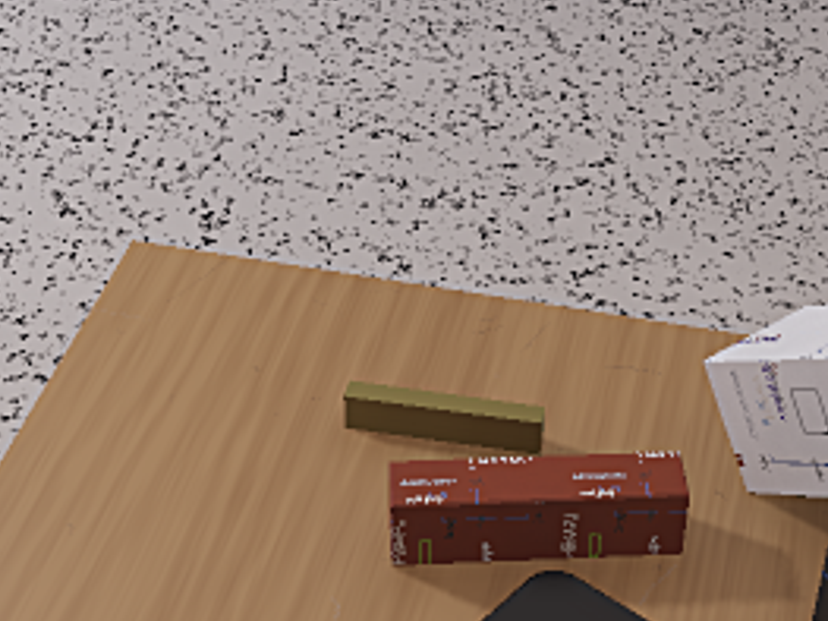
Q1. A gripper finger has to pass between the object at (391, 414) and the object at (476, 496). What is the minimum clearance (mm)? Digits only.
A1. 29

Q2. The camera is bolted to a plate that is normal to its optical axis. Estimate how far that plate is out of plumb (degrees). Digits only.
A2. 39

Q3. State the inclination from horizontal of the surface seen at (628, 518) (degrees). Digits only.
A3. 90

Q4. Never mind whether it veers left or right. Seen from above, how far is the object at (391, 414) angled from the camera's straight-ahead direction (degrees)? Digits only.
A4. 79

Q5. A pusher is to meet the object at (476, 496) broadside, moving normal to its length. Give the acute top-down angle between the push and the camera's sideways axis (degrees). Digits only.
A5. 87

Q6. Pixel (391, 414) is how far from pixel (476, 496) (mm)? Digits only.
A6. 67

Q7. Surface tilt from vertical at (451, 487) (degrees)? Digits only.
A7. 88

